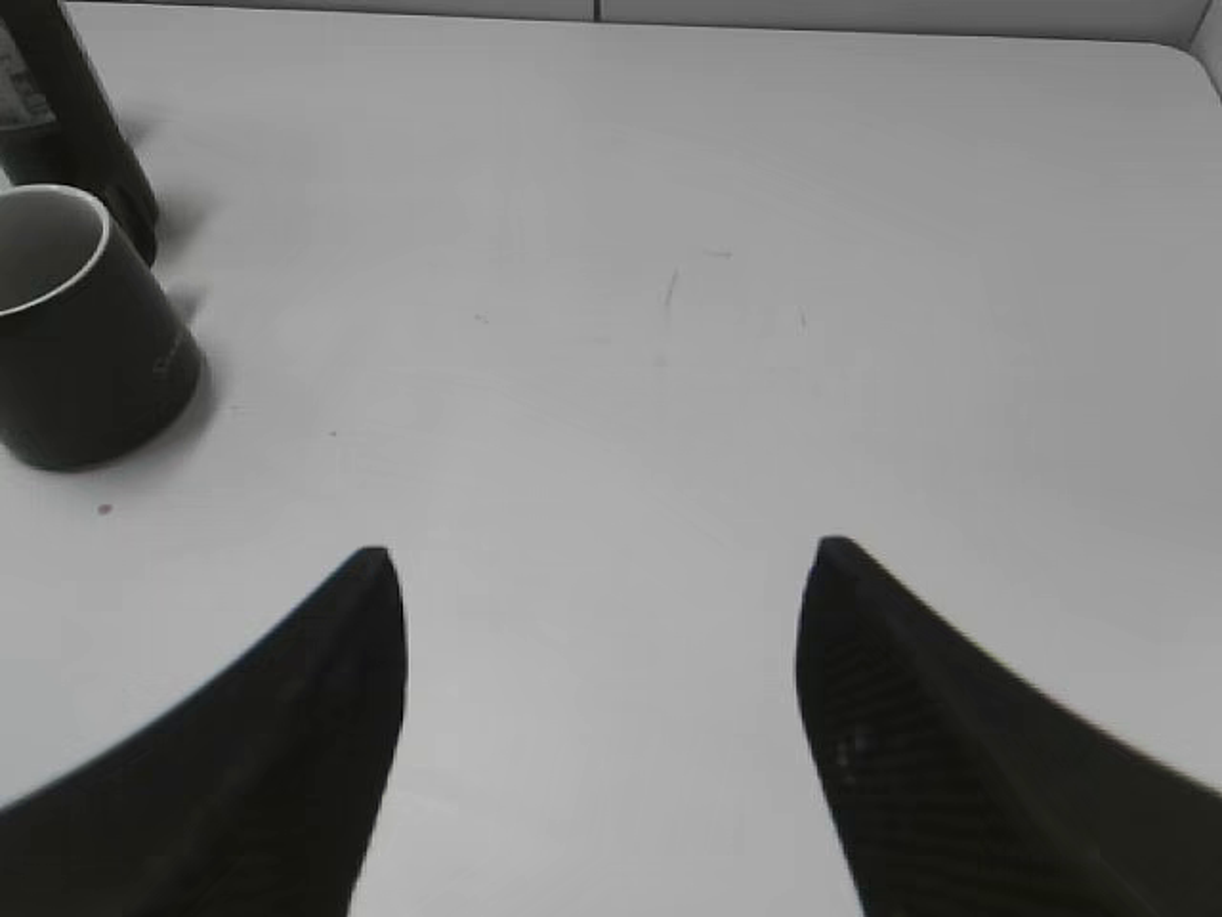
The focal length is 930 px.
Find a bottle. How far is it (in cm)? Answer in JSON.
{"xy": [62, 138], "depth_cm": 45.5}
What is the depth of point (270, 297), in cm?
47.8
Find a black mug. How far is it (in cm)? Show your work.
Pixel: (100, 362)
Edge pixels: (101, 205), (101, 461)
Size in the image = 461 - 205 = 256 px
Actual size ≈ 11.0 cm
Distance = focal length * actual size / size in the image = 930 * 11.0 / 256 = 40.0 cm
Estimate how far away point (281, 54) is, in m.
0.624
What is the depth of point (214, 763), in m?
0.073
